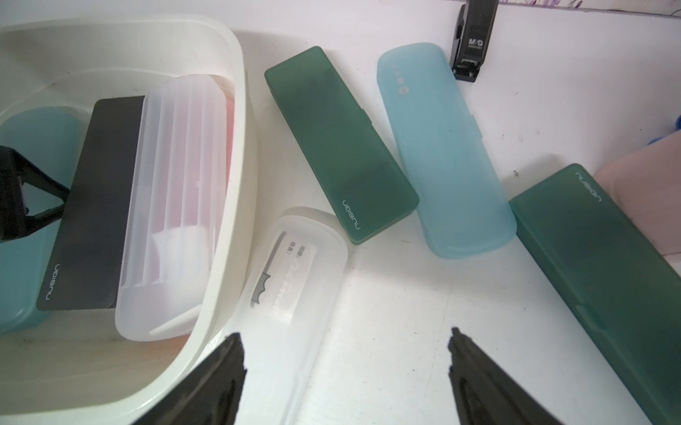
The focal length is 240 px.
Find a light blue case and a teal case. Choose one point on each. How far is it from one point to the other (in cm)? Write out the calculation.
Light blue case: at (466, 217), depth ≈ 20.7 cm
Teal case: at (372, 197), depth ≈ 20.9 cm
Difference in the image plane ≈ 8.3 cm
Depth difference = 20.9 − 20.7 = 0.2 cm
Straight-line distance = √(difference in the image plane² + depth difference²) = √(8.3² + 0.2²) = 8.3 cm
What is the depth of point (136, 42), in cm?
22.5
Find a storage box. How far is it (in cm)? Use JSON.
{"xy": [98, 61], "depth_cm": 24.0}
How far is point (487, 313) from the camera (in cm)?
19.9
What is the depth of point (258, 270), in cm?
21.7
